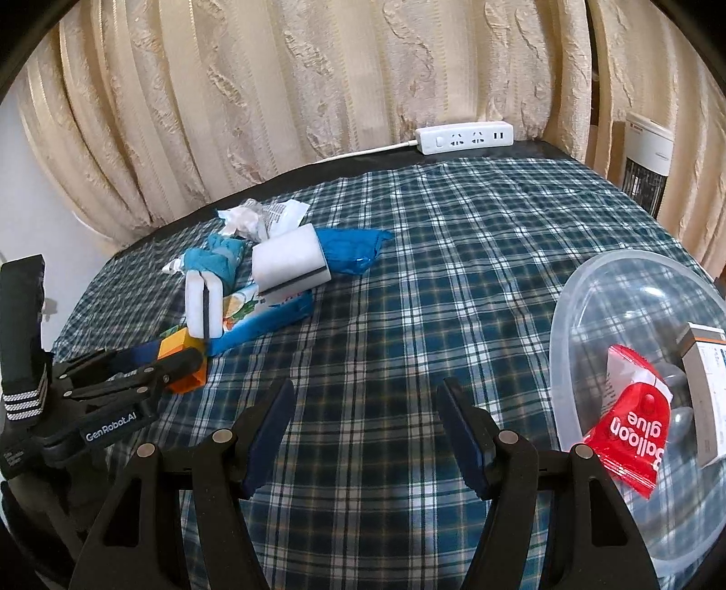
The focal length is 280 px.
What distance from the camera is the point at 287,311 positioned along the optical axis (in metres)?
0.202

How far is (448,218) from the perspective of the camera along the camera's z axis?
26.3cm

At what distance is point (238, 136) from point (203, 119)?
0.084 meters

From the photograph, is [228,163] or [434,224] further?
[228,163]

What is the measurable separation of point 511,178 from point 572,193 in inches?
3.40

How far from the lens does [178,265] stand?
0.759 feet

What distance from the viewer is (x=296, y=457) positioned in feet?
0.456

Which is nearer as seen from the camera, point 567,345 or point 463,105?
point 567,345

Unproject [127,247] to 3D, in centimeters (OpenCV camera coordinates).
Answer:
(-63.7, -16.2, 53.6)

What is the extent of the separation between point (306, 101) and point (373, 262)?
0.350 m

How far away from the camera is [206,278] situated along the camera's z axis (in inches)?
7.67

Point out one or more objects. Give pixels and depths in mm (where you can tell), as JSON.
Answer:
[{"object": "power strip", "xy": [465, 136], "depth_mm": 391}, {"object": "red balloon glue packet", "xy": [630, 421]}, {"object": "orange block", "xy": [174, 344], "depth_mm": 179}, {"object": "small carton", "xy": [708, 386]}, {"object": "white appliance", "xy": [646, 154]}, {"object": "clear plastic bowl", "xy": [562, 317]}]

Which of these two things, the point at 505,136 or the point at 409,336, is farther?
the point at 505,136

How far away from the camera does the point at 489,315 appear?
0.173 metres

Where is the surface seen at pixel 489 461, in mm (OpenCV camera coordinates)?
(35, 43, 63)

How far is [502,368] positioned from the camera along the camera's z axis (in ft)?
0.480

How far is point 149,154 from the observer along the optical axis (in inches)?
14.89

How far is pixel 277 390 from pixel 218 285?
0.125 meters
